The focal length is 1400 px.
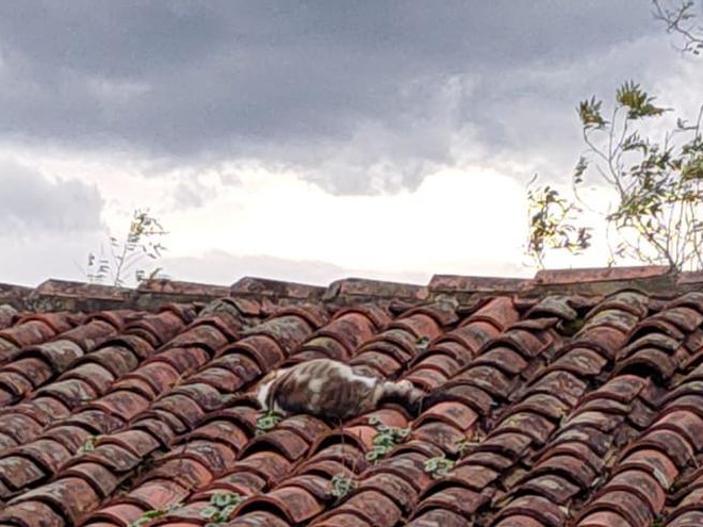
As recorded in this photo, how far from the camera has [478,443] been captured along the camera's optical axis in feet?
19.2

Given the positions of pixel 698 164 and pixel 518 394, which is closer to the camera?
pixel 518 394

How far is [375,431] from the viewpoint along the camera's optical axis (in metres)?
6.08

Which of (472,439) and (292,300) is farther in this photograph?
(292,300)

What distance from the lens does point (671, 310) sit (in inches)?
276

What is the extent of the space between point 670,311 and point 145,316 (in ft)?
9.78

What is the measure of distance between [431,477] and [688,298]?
2.21 metres

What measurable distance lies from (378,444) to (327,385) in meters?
0.57

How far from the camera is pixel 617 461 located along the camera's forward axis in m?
5.50

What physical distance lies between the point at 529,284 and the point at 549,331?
0.83m

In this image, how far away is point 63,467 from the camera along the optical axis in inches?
239

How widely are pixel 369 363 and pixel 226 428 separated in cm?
89

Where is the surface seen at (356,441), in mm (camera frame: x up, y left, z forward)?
(-760, -20, 5971)

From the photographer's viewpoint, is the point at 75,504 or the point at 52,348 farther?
the point at 52,348

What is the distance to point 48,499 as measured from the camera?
5.67 meters

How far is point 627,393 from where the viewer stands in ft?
19.9

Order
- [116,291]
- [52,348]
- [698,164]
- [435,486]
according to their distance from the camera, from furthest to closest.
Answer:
[698,164] > [116,291] > [52,348] > [435,486]

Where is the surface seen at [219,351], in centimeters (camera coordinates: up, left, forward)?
(-47, 70, 739)

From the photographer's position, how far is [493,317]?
734cm

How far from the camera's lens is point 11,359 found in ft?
24.9

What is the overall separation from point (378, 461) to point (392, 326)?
175cm

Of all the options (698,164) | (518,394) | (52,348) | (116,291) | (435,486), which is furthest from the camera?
(698,164)

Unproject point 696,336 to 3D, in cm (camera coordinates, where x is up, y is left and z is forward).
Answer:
(-35, -165, 675)
